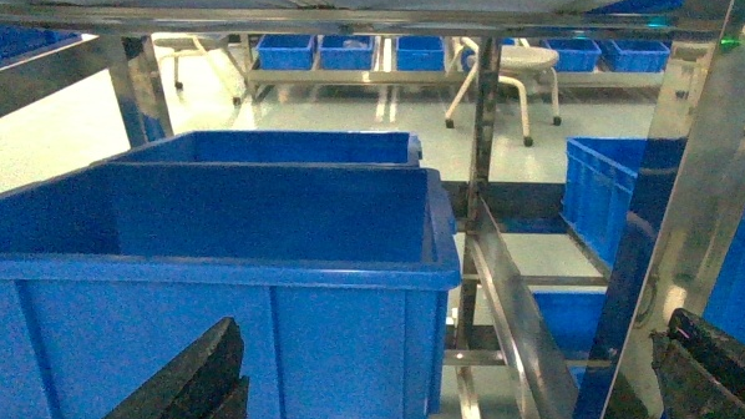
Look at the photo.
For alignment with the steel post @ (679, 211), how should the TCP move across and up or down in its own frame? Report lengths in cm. 12.2cm to the right and 4.9cm down
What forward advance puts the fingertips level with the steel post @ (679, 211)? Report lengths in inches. 5.4in
